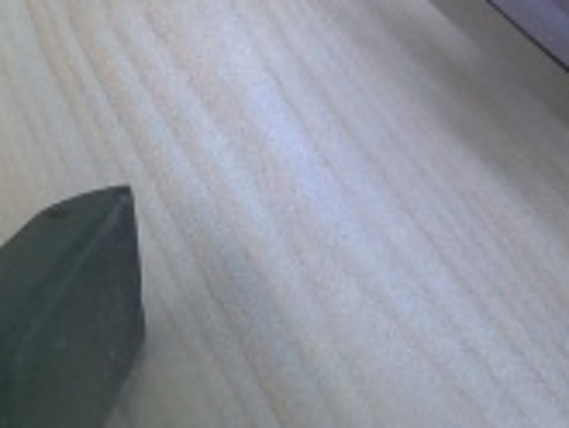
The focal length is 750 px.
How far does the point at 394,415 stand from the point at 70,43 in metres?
0.083

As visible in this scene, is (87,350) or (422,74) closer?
(87,350)

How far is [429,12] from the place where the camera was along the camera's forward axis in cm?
12.8

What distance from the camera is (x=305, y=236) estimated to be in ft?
0.363

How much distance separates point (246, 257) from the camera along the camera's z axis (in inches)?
4.33

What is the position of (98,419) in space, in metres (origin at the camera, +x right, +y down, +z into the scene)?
(-0.020, 0.023, 0.087)

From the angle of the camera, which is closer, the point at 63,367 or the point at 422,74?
the point at 63,367

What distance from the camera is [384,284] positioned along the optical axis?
0.106 m

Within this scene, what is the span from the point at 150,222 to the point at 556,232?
6.0 centimetres

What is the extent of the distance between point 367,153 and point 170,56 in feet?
0.125

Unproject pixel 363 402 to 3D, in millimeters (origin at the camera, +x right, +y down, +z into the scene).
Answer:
(11, 25, 99)

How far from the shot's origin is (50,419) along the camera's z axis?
0.234 ft

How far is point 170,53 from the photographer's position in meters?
0.129

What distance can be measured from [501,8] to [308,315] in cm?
6.1

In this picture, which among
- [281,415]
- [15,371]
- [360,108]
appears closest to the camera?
[15,371]

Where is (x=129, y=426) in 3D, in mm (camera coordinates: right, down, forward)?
(-20, 28, 101)

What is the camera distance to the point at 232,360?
10.3 centimetres

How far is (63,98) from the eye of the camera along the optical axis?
12.6cm

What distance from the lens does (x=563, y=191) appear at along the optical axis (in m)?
0.110

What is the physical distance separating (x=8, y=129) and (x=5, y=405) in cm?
7.0

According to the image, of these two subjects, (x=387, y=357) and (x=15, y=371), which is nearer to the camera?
(x=15, y=371)

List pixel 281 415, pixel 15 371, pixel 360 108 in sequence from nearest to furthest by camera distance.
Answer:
pixel 15 371
pixel 281 415
pixel 360 108

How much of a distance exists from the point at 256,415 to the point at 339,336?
0.050 ft
